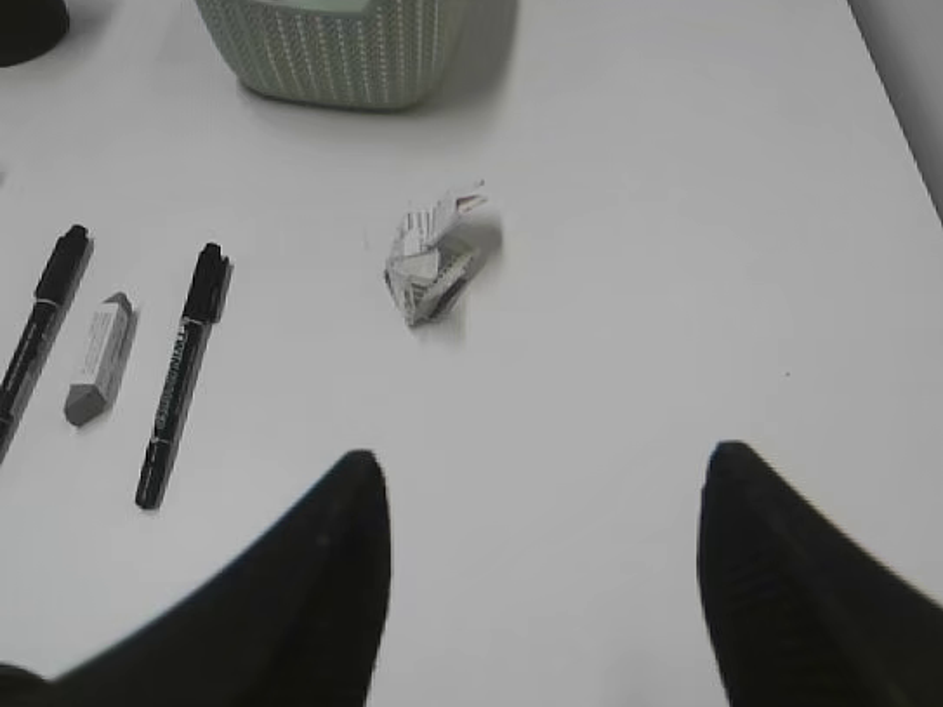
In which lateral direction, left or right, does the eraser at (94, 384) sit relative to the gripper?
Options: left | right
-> left
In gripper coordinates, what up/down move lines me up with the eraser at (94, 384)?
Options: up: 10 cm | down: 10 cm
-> down: 10 cm
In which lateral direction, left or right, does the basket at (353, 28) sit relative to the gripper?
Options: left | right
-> left
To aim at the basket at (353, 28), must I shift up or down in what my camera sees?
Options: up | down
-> up
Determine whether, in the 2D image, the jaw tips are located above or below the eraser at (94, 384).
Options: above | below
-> below
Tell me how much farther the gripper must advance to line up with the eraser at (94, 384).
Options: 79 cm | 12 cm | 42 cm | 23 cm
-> 23 cm
